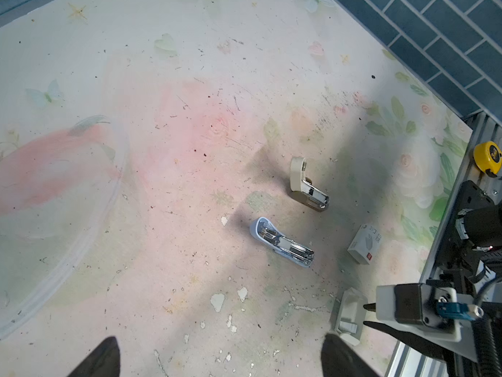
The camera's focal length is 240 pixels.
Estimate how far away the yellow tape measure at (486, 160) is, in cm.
48.8
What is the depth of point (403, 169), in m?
0.457
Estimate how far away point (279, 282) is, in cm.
34.1
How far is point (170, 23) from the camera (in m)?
0.416
